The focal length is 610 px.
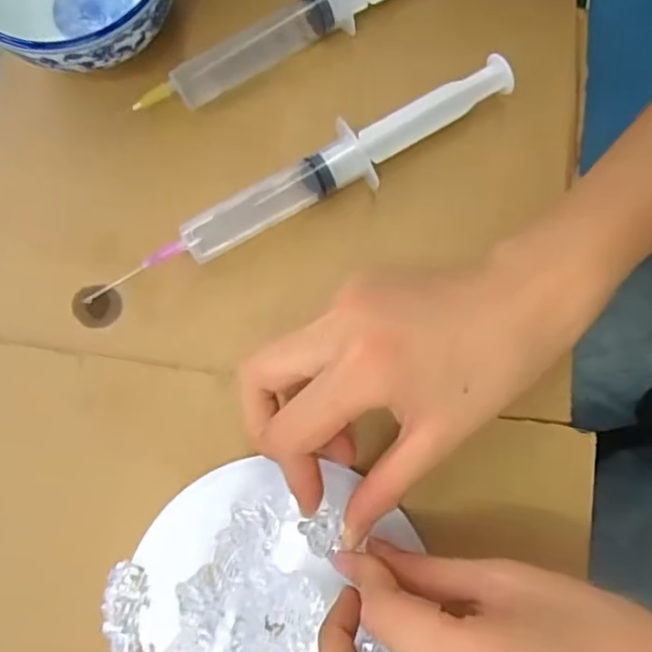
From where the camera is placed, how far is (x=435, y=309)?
22.0 cm

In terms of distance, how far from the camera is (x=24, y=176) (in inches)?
12.26

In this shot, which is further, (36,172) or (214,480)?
(36,172)

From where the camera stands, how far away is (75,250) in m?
0.299

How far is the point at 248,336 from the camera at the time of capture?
286 mm

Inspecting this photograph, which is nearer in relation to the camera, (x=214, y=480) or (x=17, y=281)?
(x=214, y=480)

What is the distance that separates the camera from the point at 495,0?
321mm

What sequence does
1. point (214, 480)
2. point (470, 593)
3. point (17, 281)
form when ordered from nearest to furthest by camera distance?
point (470, 593), point (214, 480), point (17, 281)

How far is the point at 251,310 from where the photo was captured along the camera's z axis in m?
0.288

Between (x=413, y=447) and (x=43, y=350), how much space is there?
179 mm

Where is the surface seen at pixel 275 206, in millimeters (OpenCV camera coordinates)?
(-24, -57, 287)

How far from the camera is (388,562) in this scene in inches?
9.38

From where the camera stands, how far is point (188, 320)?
0.289 m

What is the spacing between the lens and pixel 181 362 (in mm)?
285

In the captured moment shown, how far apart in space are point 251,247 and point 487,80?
0.141 meters

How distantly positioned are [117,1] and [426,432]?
0.265 m

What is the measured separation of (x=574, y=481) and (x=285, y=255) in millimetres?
166

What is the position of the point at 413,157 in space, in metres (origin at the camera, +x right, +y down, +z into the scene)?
(0.044, -0.083, 0.299)

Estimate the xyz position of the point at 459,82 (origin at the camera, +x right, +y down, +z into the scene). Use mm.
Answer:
(65, -119, 293)

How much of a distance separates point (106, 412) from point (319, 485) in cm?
11.2

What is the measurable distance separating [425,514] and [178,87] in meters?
0.234

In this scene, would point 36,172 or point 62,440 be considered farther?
point 36,172

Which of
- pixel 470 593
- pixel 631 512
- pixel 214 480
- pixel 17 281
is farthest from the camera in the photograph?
pixel 631 512
